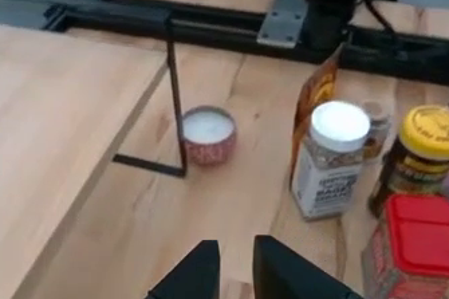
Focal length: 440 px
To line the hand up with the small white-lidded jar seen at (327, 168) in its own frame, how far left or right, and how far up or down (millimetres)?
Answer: right: 92 millimetres, then down: 51 millimetres
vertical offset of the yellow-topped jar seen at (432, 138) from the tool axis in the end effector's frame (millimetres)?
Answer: down: 21 millimetres
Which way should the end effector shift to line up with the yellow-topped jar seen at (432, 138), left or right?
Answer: right
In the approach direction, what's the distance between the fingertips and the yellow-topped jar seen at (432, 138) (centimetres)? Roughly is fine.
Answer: 22 centimetres
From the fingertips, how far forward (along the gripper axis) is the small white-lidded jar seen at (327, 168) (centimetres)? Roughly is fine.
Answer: 24 centimetres
